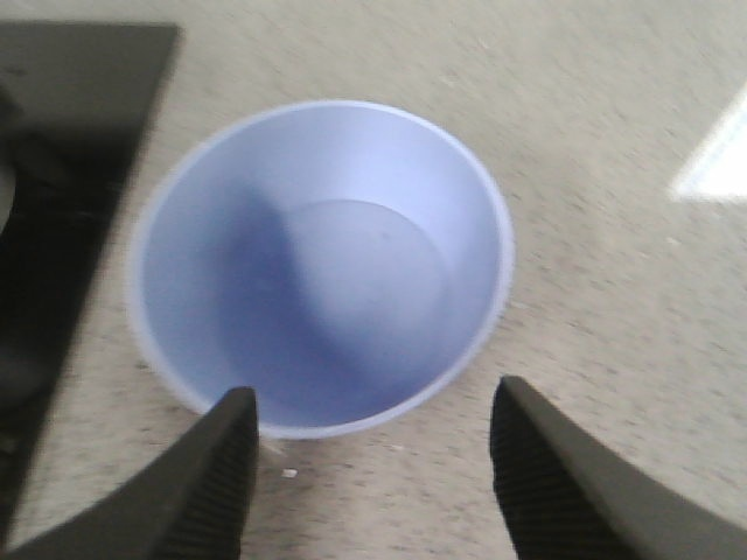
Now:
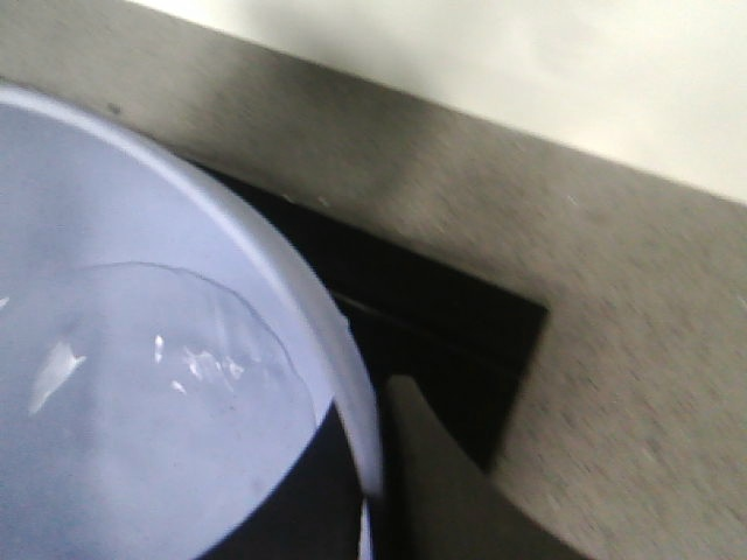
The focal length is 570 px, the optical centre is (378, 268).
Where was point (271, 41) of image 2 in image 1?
out of view
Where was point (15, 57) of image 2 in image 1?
out of view
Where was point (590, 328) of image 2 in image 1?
[213, 33]
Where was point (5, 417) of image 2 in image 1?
out of view
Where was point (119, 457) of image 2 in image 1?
out of view
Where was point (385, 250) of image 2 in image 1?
[21, 28]
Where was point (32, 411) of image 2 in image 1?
out of view
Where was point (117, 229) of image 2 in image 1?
out of view
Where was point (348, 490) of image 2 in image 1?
on the gripper
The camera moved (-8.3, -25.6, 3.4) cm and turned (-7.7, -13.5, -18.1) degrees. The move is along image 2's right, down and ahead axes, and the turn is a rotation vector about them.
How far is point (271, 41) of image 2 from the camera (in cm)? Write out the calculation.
In image 1: out of view, so can't triangulate
Depth ≈ 42.1 cm
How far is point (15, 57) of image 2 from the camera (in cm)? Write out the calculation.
In image 1: out of view, so can't triangulate
Depth ≈ 47.4 cm
